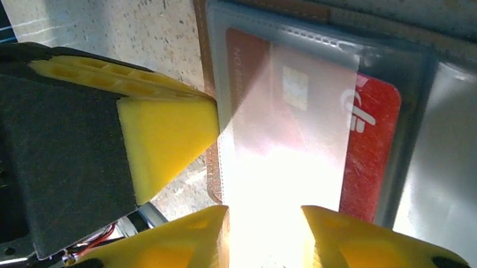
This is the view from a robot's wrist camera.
Q: How far does the red credit card at pixel (373, 145) sit from the gripper fingertips? I need it in inches.
A: Approximately 1.4 in.
